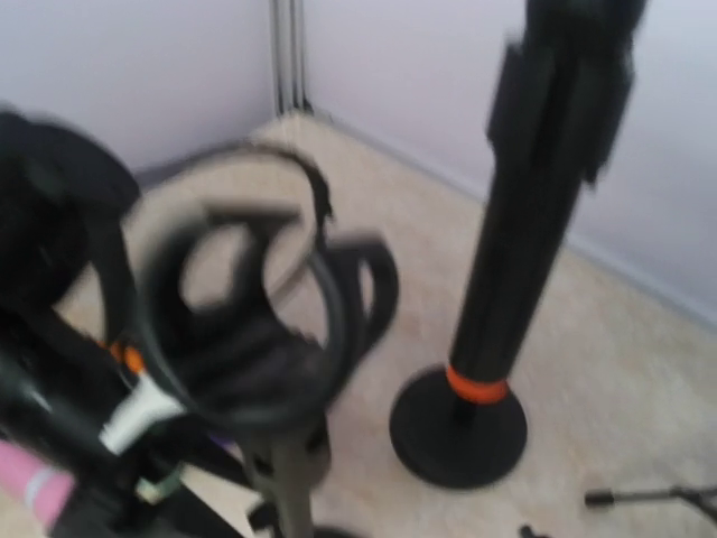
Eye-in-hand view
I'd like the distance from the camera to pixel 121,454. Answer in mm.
217 mm
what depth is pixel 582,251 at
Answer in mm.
603 mm
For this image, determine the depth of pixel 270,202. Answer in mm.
631 mm
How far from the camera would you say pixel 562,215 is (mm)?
208 mm
